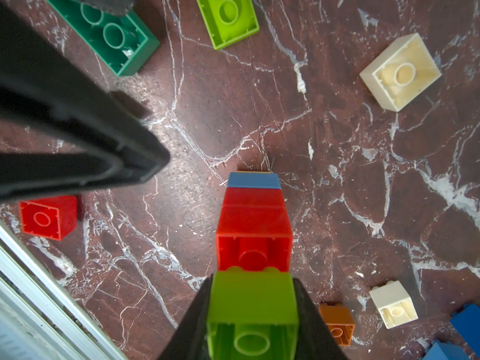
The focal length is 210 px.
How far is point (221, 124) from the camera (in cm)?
17.2
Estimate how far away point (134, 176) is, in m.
0.06
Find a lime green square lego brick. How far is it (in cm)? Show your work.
Location: (252, 310)
Edges: (207, 313), (297, 313)
Span in the image = 297 - 207 = 90 px
Actual span: about 3.1 cm
Distance = focal length * actual span / span in the image = 210 * 3.1 / 90 = 7.2 cm
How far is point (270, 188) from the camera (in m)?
0.12
